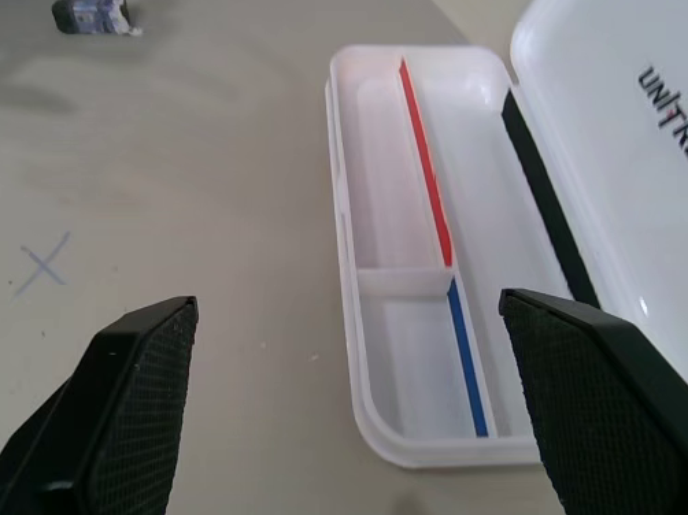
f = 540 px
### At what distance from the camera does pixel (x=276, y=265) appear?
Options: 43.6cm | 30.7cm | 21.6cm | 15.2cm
21.6cm

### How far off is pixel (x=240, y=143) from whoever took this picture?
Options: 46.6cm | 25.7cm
25.7cm

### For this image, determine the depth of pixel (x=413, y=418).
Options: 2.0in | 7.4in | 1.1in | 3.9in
7.4in

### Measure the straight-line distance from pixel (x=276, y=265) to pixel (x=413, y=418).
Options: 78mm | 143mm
78mm

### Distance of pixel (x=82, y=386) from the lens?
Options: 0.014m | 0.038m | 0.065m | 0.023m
0.065m

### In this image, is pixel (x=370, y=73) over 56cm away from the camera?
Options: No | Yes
No

